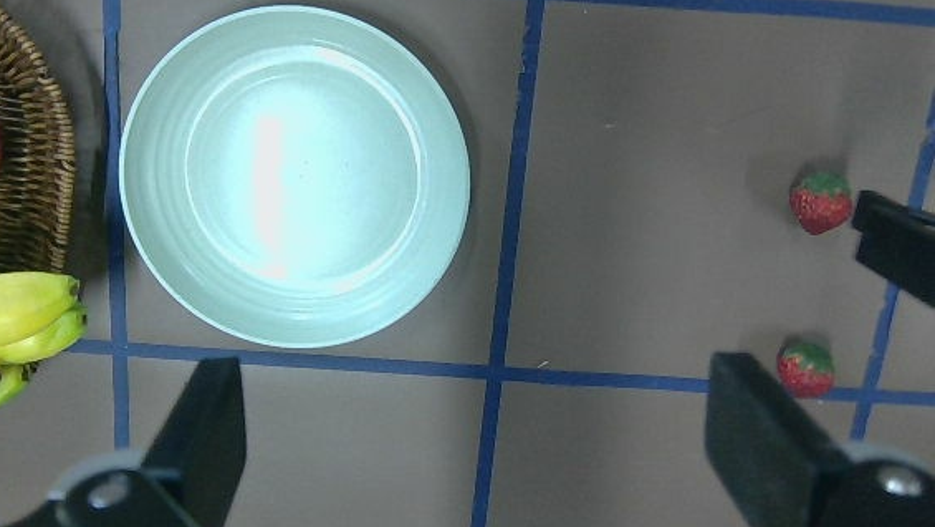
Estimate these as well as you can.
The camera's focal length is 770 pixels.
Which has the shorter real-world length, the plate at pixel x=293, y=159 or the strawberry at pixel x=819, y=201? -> the strawberry
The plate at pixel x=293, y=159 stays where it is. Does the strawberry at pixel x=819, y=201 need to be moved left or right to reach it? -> left
